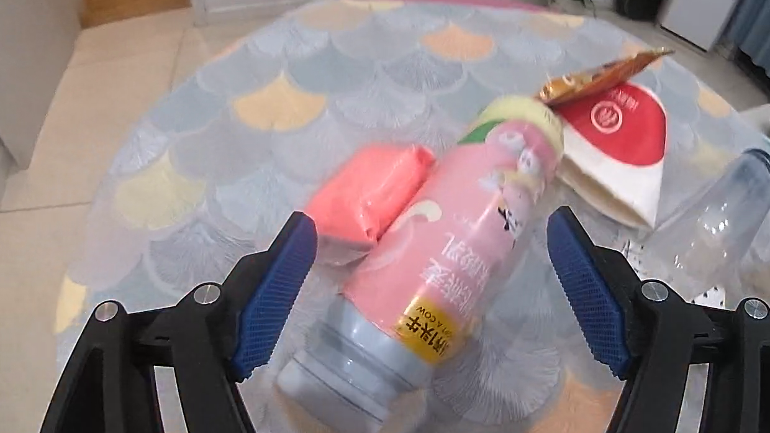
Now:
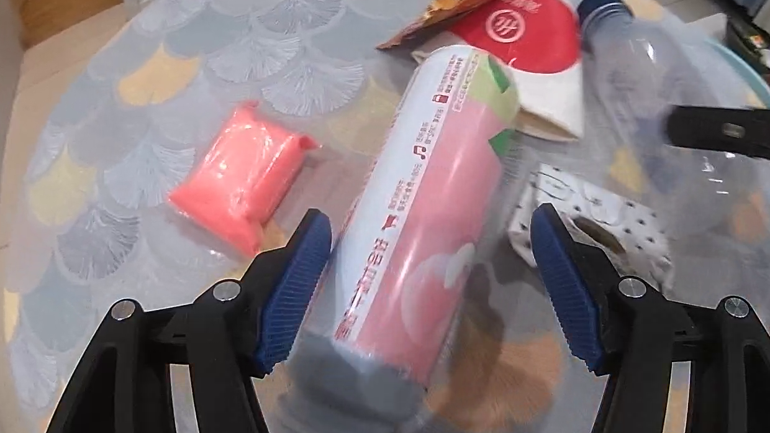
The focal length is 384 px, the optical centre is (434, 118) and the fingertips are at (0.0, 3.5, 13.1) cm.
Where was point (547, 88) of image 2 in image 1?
[634, 179]
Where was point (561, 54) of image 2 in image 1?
[649, 151]
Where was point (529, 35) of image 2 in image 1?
[625, 130]
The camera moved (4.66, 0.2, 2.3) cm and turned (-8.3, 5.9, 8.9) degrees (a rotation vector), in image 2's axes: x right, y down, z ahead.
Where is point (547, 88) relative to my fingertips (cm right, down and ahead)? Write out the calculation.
In image 1: (634, 179)
Lens distortion: too large to triangulate
Depth by eye ≈ 18.5 cm
Right of the camera ≈ 5.6 cm
Down from the camera ≈ -1.5 cm
Offset = (right, down, depth) - fingertips = (5.6, -1.5, 18.5) - (0.0, 3.5, 13.1) = (5.6, -5.0, 5.4) cm
Between the fingers? no
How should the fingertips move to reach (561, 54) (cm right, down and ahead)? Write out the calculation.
In image 1: (649, 151)
Lens distortion: too large to triangulate
Depth by eye ≈ 19.3 cm
Right of the camera ≈ 6.7 cm
Down from the camera ≈ -3.4 cm
Offset = (right, down, depth) - fingertips = (6.7, -3.4, 19.3) - (0.0, 3.5, 13.1) = (6.7, -6.9, 6.2) cm
Between the fingers? no
